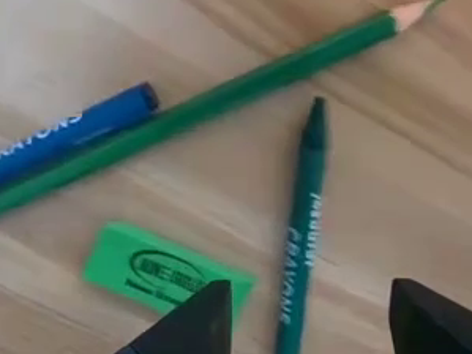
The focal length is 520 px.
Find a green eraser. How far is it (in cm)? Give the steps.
Pixel: (141, 266)
Endpoints: (155, 308), (180, 247)
Apparent span = sqrt((180 - 155)**2 + (308 - 247)**2) = 66 px
True span ~ 2.1 cm
Depth = focal length * true span / apparent span = 520 * 2.1 / 66 = 16.5 cm
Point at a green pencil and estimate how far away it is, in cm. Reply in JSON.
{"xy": [351, 40], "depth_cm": 13.7}
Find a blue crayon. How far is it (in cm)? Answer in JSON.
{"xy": [120, 111], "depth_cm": 14.0}
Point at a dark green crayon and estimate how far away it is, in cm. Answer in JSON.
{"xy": [307, 209], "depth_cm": 15.3}
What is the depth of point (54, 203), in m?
0.15
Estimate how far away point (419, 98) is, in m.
0.15
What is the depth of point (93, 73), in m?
0.14
